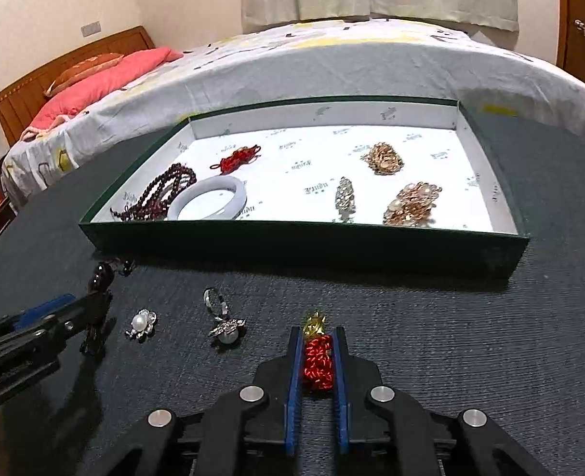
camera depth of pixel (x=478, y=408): 3.7 inches
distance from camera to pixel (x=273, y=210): 8.6 inches
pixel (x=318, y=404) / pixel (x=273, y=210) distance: 5.6 inches
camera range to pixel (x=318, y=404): 4.5 inches
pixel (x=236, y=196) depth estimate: 8.9 inches
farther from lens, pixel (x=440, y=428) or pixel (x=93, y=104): pixel (x=93, y=104)
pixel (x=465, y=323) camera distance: 5.0 inches
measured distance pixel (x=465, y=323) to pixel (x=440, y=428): 3.2 inches
